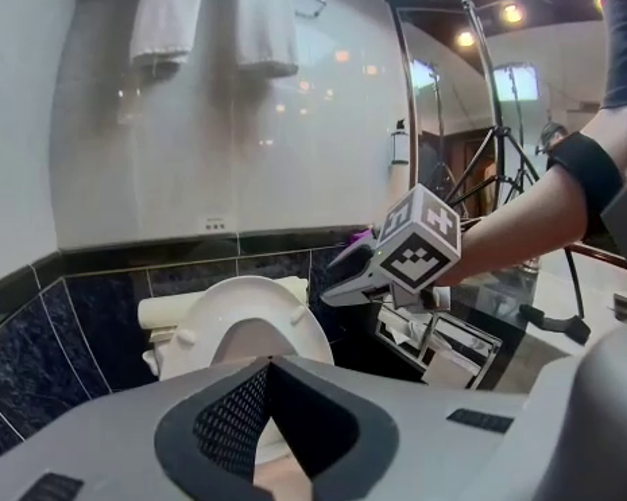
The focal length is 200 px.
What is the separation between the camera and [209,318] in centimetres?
31.2

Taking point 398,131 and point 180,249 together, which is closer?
point 180,249

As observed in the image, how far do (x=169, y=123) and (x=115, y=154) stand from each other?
14.3 cm

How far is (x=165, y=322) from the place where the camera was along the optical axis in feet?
1.19

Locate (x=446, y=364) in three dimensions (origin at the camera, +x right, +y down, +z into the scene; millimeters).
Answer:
(320, 257, 414)

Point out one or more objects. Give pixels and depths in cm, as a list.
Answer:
- seat [246,303]: 34.8 cm

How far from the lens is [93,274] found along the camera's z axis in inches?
12.22

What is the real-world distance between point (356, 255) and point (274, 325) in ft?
0.60

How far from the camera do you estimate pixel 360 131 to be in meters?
0.64

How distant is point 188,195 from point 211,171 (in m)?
0.08

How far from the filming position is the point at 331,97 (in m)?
0.55

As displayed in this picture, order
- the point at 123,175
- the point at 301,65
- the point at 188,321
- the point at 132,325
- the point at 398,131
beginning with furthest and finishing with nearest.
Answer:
the point at 398,131, the point at 301,65, the point at 132,325, the point at 123,175, the point at 188,321

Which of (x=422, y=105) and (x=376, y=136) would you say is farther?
(x=422, y=105)

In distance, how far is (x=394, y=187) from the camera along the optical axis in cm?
78.2

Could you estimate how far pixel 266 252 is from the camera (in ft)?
1.81

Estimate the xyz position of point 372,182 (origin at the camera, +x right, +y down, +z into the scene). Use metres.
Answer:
(0.214, -0.239, 0.714)

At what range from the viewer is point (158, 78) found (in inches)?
11.77

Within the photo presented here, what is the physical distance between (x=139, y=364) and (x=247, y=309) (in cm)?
44.6
